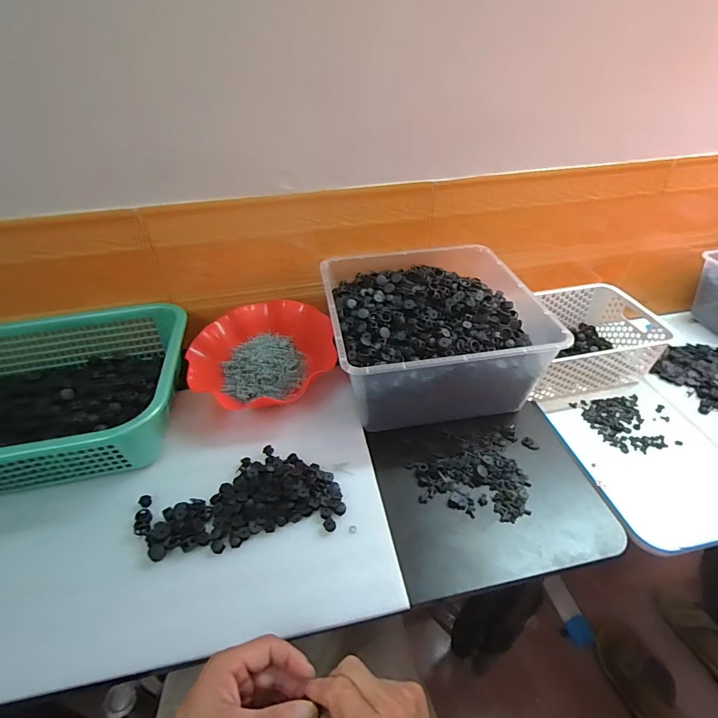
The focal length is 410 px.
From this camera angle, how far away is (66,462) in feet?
1.68

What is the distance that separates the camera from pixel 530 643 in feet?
3.49

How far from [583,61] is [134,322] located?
2.767ft

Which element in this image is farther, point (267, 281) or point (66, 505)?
point (267, 281)

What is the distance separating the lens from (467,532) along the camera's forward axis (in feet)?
1.58

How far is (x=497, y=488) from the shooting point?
51.9cm

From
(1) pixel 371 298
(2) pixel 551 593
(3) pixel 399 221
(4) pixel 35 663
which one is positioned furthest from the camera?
(2) pixel 551 593

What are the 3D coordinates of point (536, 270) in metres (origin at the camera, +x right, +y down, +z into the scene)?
(0.438, -0.217, 1.018)

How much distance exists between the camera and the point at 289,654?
1.129 ft

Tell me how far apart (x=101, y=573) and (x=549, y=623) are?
1.08 meters

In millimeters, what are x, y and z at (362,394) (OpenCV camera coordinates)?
(5, 46, 542)

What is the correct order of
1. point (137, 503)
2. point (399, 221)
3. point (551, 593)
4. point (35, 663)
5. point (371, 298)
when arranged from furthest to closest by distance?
point (551, 593) → point (399, 221) → point (371, 298) → point (137, 503) → point (35, 663)

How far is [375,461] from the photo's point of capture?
21.52 inches

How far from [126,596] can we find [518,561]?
0.42 metres

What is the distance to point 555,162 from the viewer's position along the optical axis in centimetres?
73.0

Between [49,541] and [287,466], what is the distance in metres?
0.29

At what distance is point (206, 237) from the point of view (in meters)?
0.67

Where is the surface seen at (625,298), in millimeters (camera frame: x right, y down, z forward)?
(551, -126, 854)

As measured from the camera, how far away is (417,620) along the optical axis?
1035 millimetres

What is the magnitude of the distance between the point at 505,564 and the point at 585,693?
2.849 ft

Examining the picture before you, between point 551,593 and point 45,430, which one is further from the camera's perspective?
point 551,593

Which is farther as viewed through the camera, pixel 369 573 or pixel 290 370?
pixel 290 370

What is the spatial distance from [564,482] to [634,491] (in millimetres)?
201
